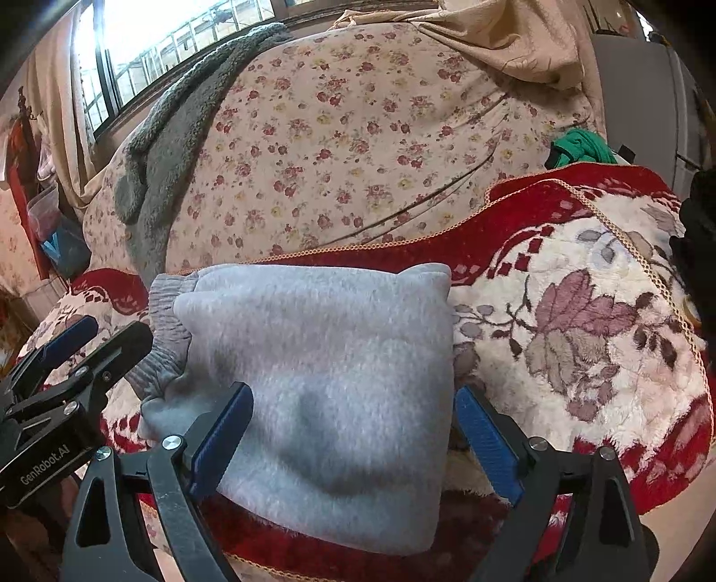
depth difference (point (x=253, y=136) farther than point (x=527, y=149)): 8.4cm
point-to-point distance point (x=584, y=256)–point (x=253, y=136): 63.5cm
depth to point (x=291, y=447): 13.8cm
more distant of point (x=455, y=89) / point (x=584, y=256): point (x=455, y=89)
